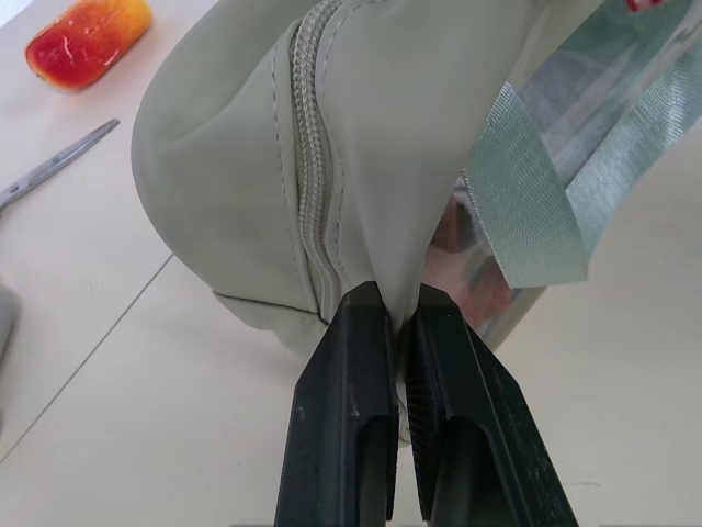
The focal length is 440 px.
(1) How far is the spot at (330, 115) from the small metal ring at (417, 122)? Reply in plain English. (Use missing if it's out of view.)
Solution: missing
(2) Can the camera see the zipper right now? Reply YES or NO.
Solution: YES
